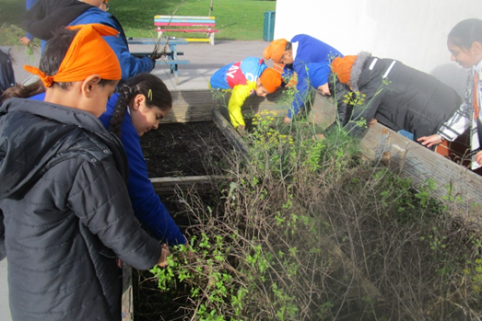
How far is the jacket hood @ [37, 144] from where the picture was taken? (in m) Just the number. 1.47
